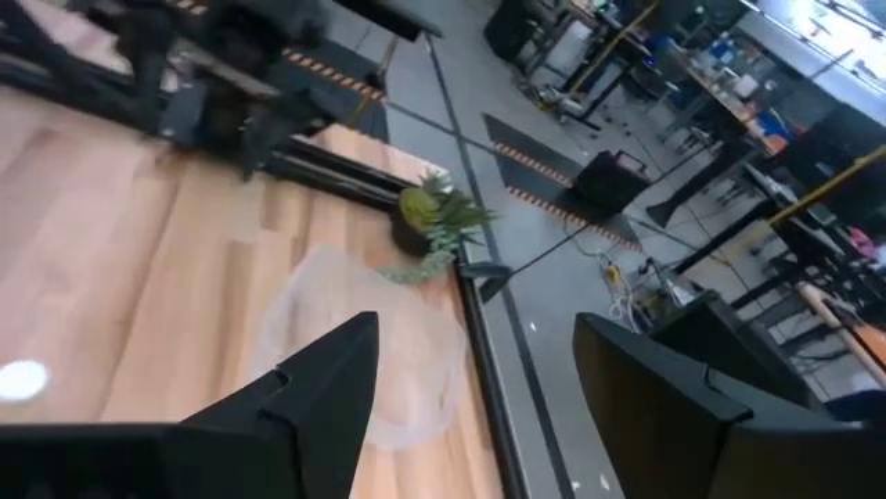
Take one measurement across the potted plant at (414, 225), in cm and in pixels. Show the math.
Actual span ~ 10.5 cm
Edge pixels: (394, 210), (453, 255)
Span in the image = sqrt((453 - 394)**2 + (255 - 210)**2) = 74 px
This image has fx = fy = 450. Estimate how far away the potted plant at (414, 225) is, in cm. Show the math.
Depth = focal length * actual span / span in the image = 450 * 10.5 / 74 = 63.9 cm
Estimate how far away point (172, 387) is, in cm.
38.7
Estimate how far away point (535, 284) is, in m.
2.45
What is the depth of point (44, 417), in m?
0.33
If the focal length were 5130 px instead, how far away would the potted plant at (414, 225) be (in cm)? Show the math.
Depth = focal length * actual span / span in the image = 5130 * 10.5 / 74 = 727.9 cm
